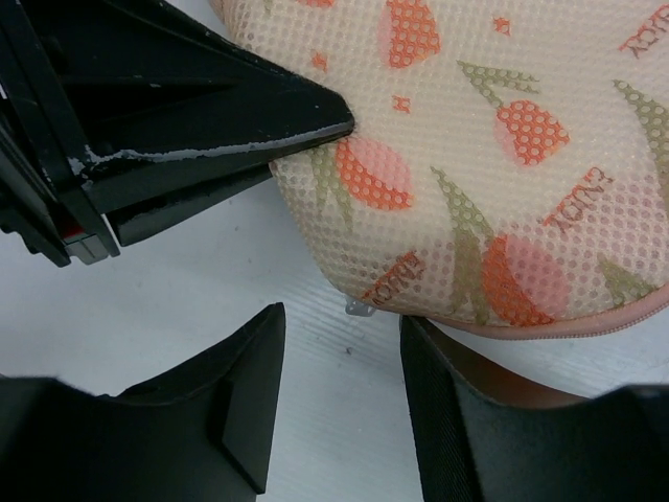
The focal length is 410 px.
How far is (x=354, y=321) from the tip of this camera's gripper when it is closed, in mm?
64

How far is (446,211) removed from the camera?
12.4 centimetres

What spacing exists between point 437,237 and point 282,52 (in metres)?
0.080

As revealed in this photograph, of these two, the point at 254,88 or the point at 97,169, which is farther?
the point at 254,88

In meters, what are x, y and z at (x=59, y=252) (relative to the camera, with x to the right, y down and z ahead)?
(-0.077, -0.001, 0.110)

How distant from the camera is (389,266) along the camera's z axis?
0.130 m

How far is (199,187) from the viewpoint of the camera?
12.0 cm

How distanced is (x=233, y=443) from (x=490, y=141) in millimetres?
110

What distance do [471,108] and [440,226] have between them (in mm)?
41

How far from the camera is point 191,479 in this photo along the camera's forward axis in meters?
0.064

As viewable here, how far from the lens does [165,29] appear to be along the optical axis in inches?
4.43

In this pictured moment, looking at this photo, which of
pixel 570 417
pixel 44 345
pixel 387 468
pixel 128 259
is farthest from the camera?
pixel 44 345

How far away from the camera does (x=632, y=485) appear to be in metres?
0.035

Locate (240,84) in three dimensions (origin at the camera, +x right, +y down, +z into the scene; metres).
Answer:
(-0.030, -0.050, 0.119)

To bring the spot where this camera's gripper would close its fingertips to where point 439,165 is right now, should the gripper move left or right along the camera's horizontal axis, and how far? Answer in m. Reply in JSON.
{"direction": "right", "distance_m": 0.032}

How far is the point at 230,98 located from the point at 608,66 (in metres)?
0.114

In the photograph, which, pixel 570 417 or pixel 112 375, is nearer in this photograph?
pixel 570 417

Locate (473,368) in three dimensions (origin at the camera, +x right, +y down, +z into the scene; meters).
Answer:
(0.029, 0.024, 0.090)

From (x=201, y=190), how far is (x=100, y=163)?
3.6 centimetres

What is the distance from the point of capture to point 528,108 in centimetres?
12.6

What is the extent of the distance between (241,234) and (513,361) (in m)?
0.156

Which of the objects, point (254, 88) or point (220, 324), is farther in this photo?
point (220, 324)

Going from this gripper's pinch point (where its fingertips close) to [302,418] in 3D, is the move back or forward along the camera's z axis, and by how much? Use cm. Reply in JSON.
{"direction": "forward", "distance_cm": 7.3}

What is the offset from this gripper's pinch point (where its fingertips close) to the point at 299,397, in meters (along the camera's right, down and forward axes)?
(-0.022, 0.058, 0.074)

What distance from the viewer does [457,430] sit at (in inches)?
2.94

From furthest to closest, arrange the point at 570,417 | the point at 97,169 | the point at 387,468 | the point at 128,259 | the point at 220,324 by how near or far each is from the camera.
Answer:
1. the point at 128,259
2. the point at 220,324
3. the point at 387,468
4. the point at 97,169
5. the point at 570,417

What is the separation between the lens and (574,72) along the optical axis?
0.126 m
